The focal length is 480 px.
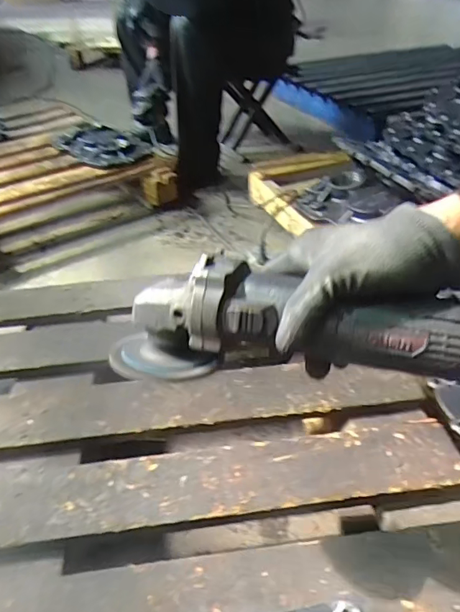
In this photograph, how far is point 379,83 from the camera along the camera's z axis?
210.1 centimetres

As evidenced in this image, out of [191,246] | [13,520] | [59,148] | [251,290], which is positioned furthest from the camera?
[59,148]

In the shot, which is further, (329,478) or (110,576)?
(329,478)

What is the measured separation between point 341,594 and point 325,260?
12.45 inches

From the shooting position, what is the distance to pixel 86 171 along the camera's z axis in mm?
1310

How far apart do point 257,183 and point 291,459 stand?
99.2 cm

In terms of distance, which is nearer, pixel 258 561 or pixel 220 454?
pixel 258 561

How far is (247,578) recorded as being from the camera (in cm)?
45.9

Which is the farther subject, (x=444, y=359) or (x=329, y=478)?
(x=329, y=478)

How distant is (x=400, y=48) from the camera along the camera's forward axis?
94.93 inches

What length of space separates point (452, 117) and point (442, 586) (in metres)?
0.828

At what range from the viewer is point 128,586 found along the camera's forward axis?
1.486ft

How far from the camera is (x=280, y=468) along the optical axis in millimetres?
549

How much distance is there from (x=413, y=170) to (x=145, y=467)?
0.859 meters

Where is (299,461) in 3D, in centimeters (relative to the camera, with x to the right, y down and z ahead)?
(8.0, 18.0, 55.7)

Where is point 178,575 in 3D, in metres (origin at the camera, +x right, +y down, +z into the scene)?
(-0.049, 0.258, 0.460)

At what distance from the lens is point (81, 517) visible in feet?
1.666

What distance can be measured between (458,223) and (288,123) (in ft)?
6.134

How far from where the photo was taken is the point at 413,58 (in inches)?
91.21

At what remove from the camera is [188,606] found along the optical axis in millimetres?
439

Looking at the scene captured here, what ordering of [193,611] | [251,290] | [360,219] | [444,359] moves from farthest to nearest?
[360,219]
[193,611]
[251,290]
[444,359]

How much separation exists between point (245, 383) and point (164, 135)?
147.0cm

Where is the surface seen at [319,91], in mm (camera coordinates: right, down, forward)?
(384, -919, 2060)
